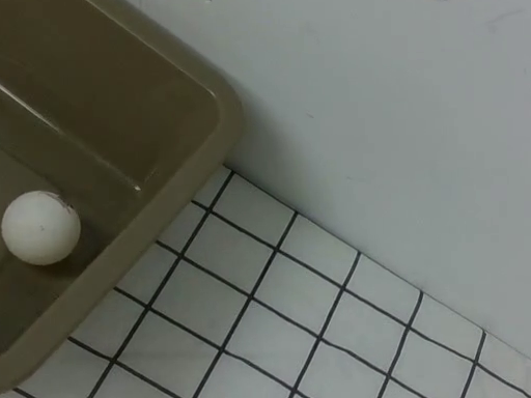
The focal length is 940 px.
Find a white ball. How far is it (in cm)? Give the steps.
Position in the image: (39, 222)
Opposite edges: (11, 204), (68, 253)
Span in pixels = √((68 − 11)² + (253 − 204)²) = 75 px
Real span ≈ 3.9 cm
Distance = focal length × real span / span in pixels = 940 × 3.9 / 75 = 48.9 cm
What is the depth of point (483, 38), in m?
0.45
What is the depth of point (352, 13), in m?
0.47
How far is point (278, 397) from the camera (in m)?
0.53
